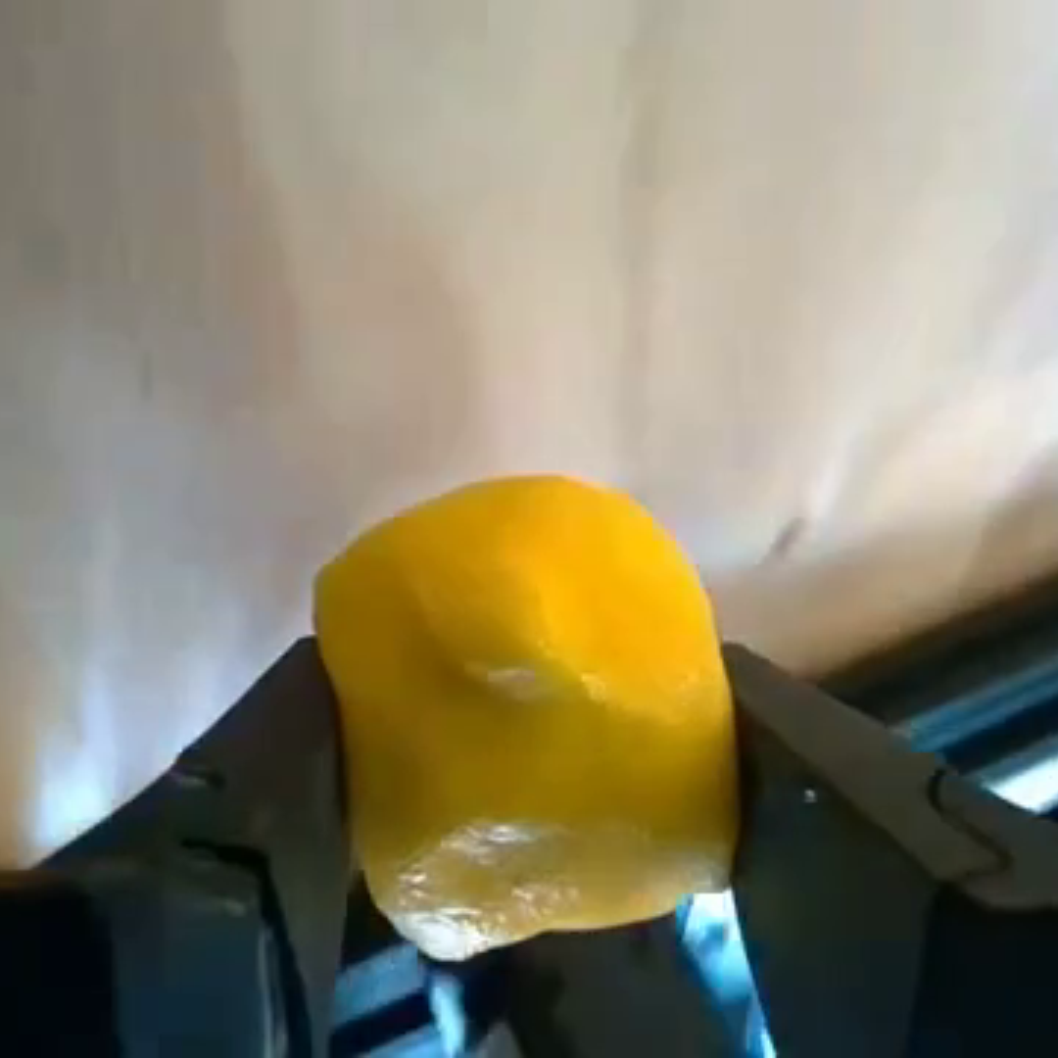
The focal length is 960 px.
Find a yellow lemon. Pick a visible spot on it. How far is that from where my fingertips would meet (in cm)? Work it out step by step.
Where the fingertips would meet: pixel (533, 688), depth ≈ 10.9 cm
Yellow lemon: pixel (527, 706), depth ≈ 8.1 cm
Ahead = object depth - fingertip depth = 8.1 - 10.9 = -2.8 cm
Right of the fingertips ≈ -0.3 cm
Down from the fingertips ≈ -0.3 cm
Distance = sqrt(ahead^2 + right^2 + down^2) = sqrt((-2.8)^2 + (-0.3)^2 + (-0.3)^2) = 2.8 cm
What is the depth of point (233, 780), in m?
0.072
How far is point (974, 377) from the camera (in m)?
0.177
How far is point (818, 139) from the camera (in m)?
0.129
